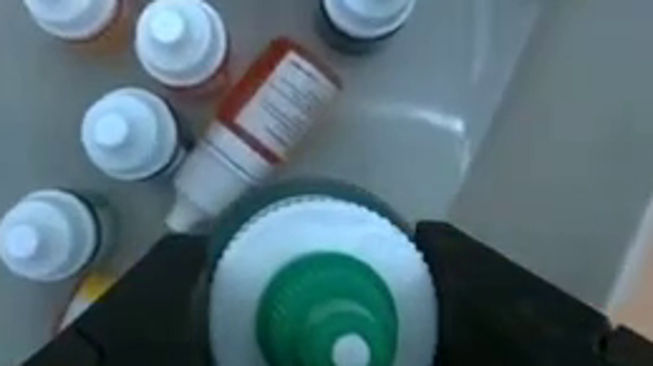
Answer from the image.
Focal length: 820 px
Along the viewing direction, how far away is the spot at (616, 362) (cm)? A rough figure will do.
Close to 7 centimeters.
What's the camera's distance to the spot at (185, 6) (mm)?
Approximately 141 millimeters.
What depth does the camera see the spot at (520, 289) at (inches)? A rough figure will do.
The spot at (520, 289) sits about 3 inches away.
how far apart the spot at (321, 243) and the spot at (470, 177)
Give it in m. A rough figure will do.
Estimated: 0.10 meters.
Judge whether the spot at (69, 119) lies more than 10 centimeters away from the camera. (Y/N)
Y
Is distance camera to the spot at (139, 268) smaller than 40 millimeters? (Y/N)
N
